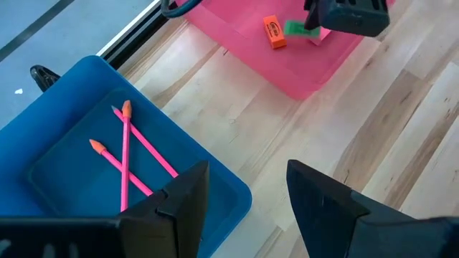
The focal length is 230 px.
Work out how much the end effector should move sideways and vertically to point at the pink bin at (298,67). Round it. Right 0.09 meters, then up 0.03 meters.
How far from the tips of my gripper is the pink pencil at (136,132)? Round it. ~0.24 meters.
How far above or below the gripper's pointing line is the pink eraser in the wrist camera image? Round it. Up 0.06 meters.
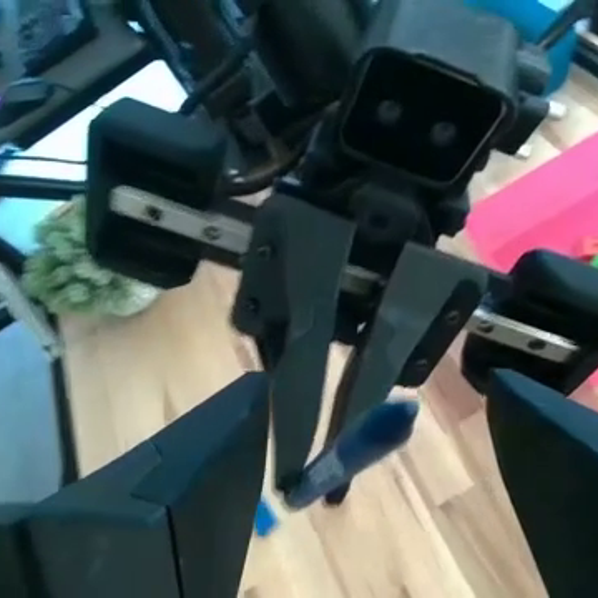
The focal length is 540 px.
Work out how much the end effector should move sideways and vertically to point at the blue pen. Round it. Left 0.01 meters, then down 0.02 meters.
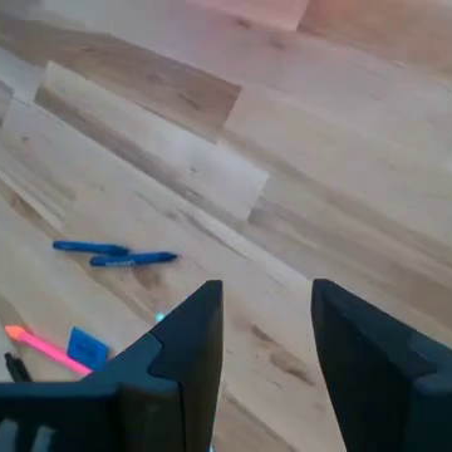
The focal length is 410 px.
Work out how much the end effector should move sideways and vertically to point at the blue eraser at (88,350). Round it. Left 0.13 meters, then down 0.15 meters.
